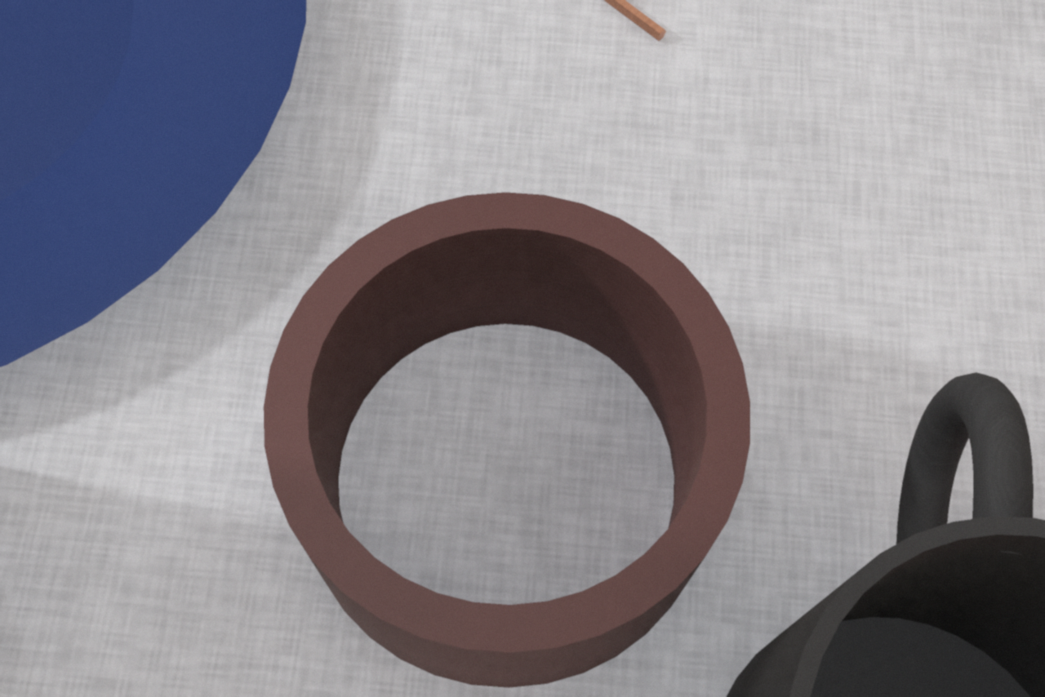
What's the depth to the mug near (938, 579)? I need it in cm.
22.5
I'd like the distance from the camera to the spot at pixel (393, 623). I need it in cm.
21.5
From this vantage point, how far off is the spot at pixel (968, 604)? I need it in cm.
23.9
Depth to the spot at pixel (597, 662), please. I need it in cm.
25.3
